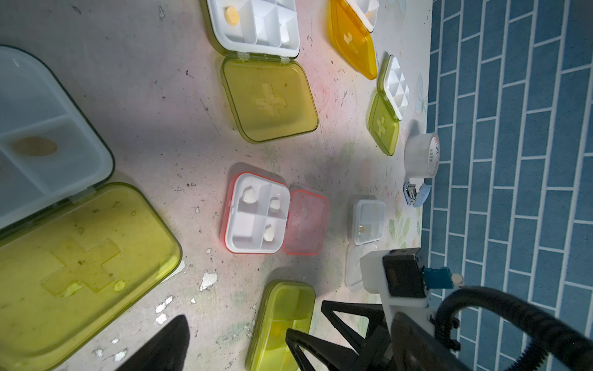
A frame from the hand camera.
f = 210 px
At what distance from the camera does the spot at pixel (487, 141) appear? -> About 51.2 cm.
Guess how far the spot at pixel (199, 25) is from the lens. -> About 16.4 cm.
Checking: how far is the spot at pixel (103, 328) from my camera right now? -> About 13.7 cm.
